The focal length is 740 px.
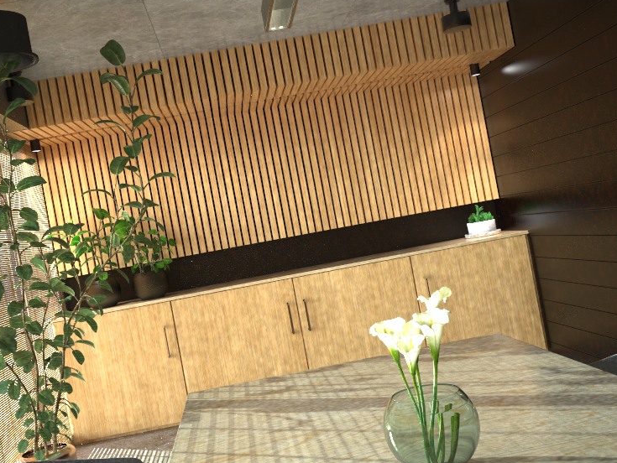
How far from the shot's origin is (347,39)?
23.1 feet

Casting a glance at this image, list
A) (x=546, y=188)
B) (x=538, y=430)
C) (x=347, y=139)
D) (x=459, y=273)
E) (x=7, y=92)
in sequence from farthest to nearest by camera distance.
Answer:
(x=347, y=139) > (x=459, y=273) > (x=546, y=188) > (x=7, y=92) > (x=538, y=430)

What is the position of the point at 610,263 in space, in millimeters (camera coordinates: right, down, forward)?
(2456, 262, 6176)

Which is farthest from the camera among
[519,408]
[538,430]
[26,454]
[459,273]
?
[459,273]

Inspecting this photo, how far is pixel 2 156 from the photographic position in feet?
21.5

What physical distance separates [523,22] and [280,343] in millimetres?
3833

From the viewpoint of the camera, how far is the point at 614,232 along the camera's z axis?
603cm

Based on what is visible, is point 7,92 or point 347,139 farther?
point 347,139

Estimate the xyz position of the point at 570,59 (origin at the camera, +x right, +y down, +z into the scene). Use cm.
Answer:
(215, -141, 620)

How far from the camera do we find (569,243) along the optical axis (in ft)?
22.5

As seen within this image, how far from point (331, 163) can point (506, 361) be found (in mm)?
4779

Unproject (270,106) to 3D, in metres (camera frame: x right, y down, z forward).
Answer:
(-0.42, -1.40, 8.29)

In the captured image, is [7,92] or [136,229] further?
[136,229]

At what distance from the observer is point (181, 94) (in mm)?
6865

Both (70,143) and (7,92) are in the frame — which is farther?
(70,143)

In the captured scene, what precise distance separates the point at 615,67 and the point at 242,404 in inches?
150

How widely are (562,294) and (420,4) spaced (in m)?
3.03

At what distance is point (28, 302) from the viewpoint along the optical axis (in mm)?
5188

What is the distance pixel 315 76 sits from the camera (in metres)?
6.99

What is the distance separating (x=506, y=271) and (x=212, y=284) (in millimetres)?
3119

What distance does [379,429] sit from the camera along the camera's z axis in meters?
2.87

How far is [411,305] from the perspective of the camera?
7615 millimetres

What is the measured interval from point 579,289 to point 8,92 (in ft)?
17.4
